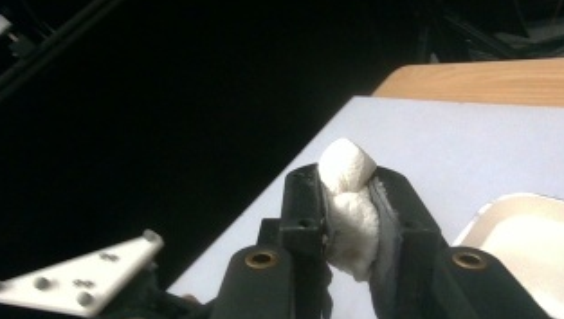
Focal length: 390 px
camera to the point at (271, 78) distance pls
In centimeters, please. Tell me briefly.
Estimated at 116.0 centimeters.
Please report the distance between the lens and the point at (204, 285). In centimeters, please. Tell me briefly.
48.6 centimeters or so.
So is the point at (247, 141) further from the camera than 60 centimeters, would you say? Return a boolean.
true
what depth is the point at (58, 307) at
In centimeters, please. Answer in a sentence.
It's roughly 20.1 centimeters from the lens.
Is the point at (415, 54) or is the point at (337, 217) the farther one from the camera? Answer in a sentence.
That would be the point at (415, 54).
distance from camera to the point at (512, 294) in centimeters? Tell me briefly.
Depth: 6.0 centimeters.
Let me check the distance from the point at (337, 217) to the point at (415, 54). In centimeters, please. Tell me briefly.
About 143.6 centimeters apart.
